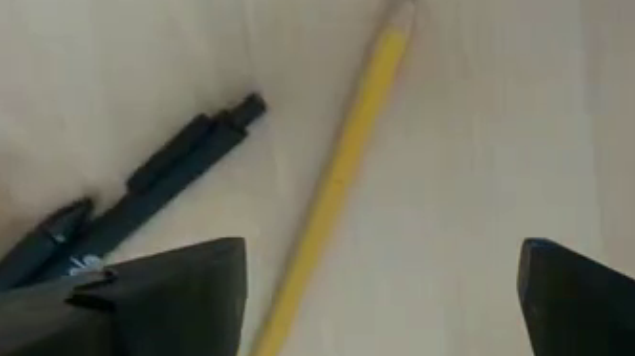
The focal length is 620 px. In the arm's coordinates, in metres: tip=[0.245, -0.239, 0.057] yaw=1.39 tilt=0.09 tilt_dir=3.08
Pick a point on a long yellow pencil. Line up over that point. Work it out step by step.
Long yellow pencil: pixel (331, 182)
Going straight down, the gripper lands at: (348, 172)
Error right in the picture ≈ -0.005 m
Error up in the picture ≈ -0.003 m
Picture right, in the arm's axes = (cos(yaw), sin(yaw)) = (cos(1.39), sin(1.39)) = (0.180, 0.984)
Picture up, in the arm's axes = (-sin(yaw), cos(yaw)) = (-0.984, 0.180)
Move = error right × picture right + error up × picture up = -0.005 × (0.180, 0.984) + (-0.003) × (-0.984, 0.180) = (0.002, -0.005) m
New position = tip + move = (0.245, -0.239) + (0.002, -0.005) = (0.247, -0.244) m
Length of the move = √(0.002² + (-0.005)²) = 0.005 m
Lined up to begin with (within 0.02 m)? 0.005 < 0.02, so yes
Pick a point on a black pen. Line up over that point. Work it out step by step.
Black pen: pixel (140, 192)
Going straight down, the gripper lands at: (348, 172)
Error right in the picture ≈ -0.057 m
Error up in the picture ≈ -0.005 m
Picture right, in the arm's axes = (cos(yaw), sin(yaw)) = (cos(1.39), sin(1.39)) = (0.180, 0.984)
Picture up, in the arm's axes = (-sin(yaw), cos(yaw)) = (-0.984, 0.180)
Move = error right × picture right + error up × picture up = -0.057 × (0.180, 0.984) + (-0.005) × (-0.984, 0.180) = (-0.005, -0.057) m
New position = tip + move = (0.245, -0.239) + (-0.005, -0.057) = (0.240, -0.296) m
Length of the move = √((-0.005)² + (-0.057)²) = 0.057 m
Lined up to begin with (within 0.02 m)? 0.057 ≥ 0.02, so no
